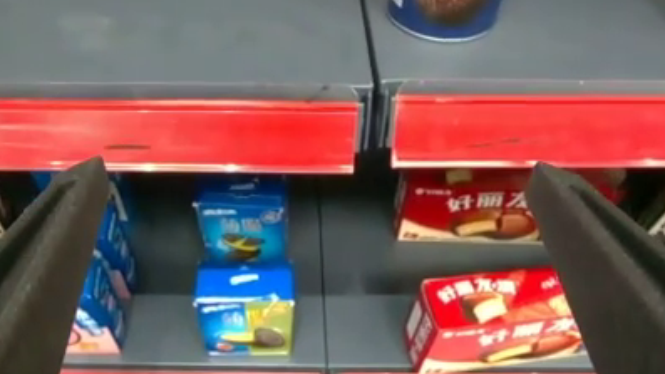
> From where this photo was taken, how far away is the spot at pixel 565,348, in cm?
64.0
> In this picture, how far from the camera is the spot at pixel 597,52, in cm?
33.4
> Can you tell how far the spot at pixel 471,183 is from the camera, in cm?
69.8
> How far apart, point to point, are the spot at pixel 133,83 and the spot at pixel 565,348, in cm?
56.0
> Find the distance between the spot at pixel 360,331 and the camera. In cm, please.
67.9
